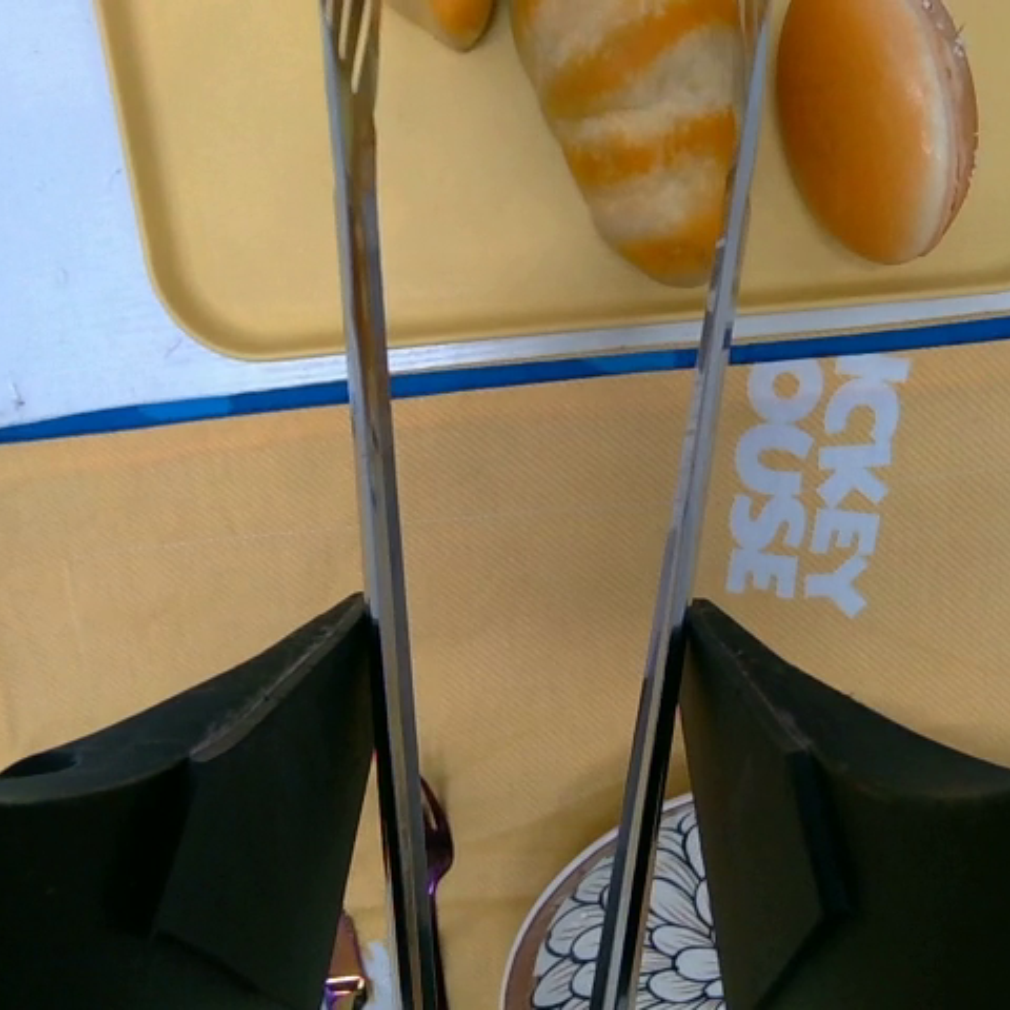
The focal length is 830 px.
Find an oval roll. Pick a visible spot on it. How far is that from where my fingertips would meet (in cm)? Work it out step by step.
Where the fingertips would meet: at (533, 611), depth ≈ 14.9 cm
Oval roll: at (872, 116), depth ≈ 22.1 cm
Forward = object depth - fingertip depth = 22.1 - 14.9 = 7.2 cm
Right of the fingertips ≈ 8.9 cm
Down from the fingertips ≈ -12.5 cm
Straight-line distance = √(forward² + right² + down²) = √(7.2² + 8.9² + (-12.5)²) = 16.9 cm
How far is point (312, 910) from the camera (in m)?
0.108
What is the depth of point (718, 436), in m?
0.284
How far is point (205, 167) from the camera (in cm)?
26.6
